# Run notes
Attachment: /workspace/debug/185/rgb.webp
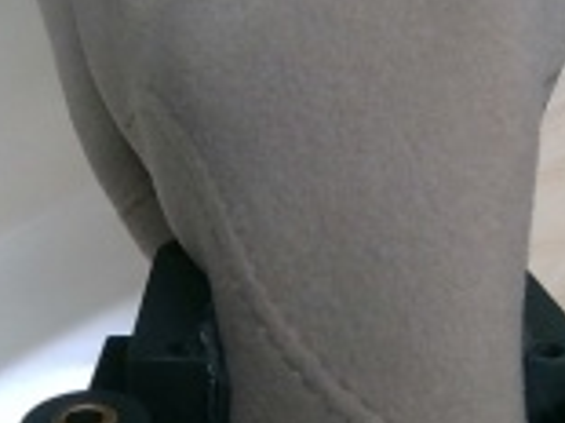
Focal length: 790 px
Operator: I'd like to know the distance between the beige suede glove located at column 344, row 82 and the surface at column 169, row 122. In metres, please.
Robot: 0.019
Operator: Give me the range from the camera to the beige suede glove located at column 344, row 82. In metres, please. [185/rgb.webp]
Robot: 0.083
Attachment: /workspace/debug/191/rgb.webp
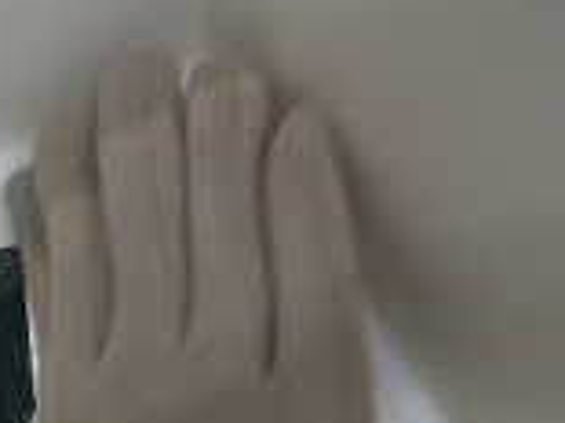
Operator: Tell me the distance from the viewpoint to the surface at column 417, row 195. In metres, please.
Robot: 0.210
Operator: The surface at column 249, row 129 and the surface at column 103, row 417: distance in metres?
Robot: 0.093
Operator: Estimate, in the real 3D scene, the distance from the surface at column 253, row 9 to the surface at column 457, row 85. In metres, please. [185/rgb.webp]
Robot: 0.023
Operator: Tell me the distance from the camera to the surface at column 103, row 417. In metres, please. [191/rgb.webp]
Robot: 0.207
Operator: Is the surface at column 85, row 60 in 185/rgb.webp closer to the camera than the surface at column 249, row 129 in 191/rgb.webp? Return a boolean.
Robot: True
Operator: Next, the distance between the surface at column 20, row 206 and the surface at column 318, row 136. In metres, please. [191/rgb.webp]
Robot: 0.093
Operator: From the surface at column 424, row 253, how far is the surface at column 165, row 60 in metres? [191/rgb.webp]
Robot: 0.101
